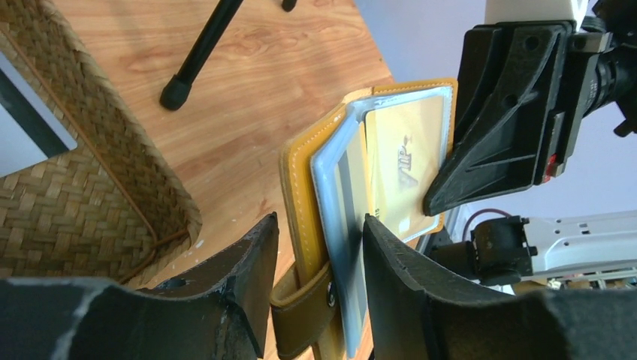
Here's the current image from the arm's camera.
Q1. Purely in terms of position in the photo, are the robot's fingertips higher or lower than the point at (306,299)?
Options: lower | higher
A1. higher

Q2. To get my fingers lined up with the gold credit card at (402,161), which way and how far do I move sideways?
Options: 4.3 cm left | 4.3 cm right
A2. 4.3 cm right

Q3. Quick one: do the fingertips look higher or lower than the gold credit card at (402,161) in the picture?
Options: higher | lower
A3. lower

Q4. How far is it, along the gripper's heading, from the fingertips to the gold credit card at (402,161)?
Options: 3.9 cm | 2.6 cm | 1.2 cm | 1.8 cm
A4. 3.9 cm

